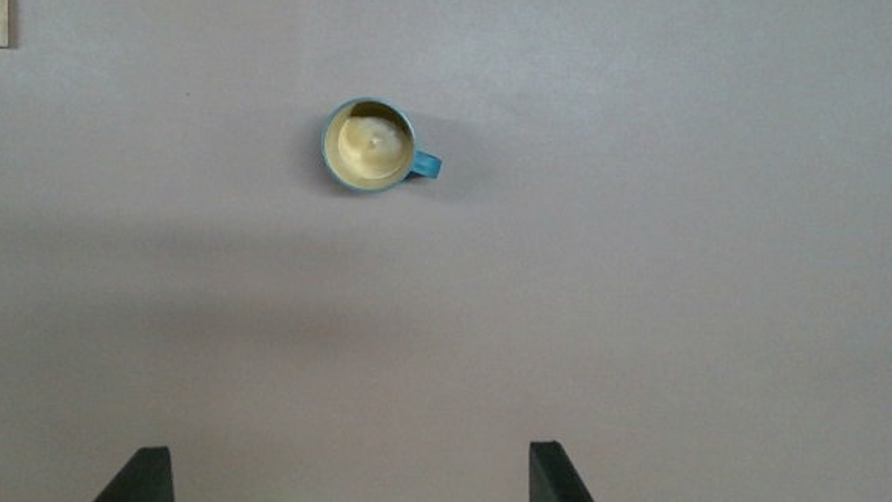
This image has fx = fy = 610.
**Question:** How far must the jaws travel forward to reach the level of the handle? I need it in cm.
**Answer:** 43.1 cm forward.

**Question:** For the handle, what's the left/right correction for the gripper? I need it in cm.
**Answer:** Something like 4.6 cm to the right.

